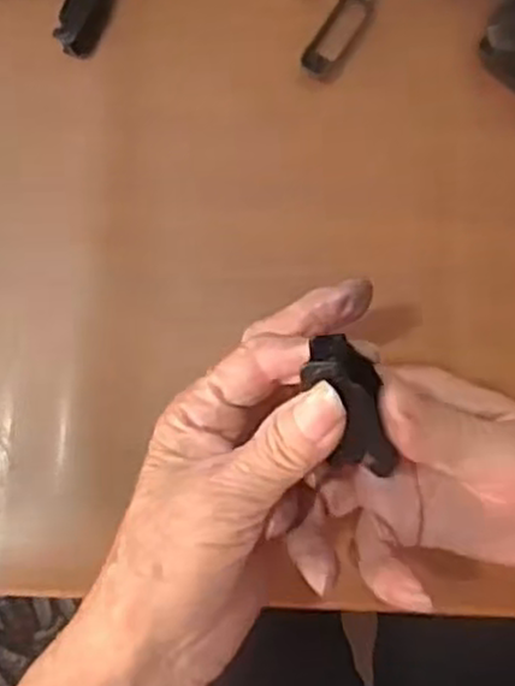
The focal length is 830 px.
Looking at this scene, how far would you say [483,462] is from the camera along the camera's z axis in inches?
11.41

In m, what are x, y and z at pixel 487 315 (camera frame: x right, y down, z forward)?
(0.112, -0.014, 0.411)

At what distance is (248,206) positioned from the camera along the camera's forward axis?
41.1cm

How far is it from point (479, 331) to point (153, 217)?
0.169 m

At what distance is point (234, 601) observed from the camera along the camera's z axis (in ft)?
0.967

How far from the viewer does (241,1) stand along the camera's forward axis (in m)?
0.421

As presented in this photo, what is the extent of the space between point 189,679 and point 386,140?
264mm

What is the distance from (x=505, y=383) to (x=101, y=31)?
0.877ft

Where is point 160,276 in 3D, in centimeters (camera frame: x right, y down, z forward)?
(-4.7, -3.3, 40.1)

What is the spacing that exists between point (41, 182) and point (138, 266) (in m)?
0.066

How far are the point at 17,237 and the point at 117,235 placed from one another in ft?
0.164

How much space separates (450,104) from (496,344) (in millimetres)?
125

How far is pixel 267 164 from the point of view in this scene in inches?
16.29

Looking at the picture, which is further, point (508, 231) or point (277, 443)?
point (508, 231)

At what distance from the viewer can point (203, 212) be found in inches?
16.10

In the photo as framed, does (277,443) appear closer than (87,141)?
Yes

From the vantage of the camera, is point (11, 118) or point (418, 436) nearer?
point (418, 436)

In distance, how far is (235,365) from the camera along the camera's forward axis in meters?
0.297

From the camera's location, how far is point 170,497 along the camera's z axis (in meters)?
0.282

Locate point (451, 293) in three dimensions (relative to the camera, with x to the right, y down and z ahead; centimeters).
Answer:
(9.5, -2.5, 41.1)

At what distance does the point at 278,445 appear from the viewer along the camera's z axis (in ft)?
0.896
